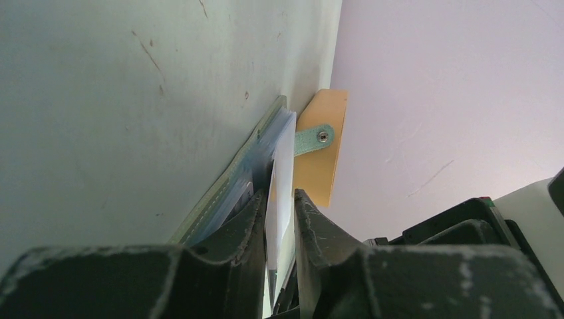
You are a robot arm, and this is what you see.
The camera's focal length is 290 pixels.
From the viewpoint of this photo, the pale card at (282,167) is 17 centimeters away.
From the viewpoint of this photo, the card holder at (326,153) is 26 centimeters away.
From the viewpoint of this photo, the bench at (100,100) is 6 centimeters away.
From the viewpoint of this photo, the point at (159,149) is 8 centimeters away.
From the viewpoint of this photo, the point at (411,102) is 65 centimeters away.
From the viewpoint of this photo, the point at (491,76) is 61 centimeters away.
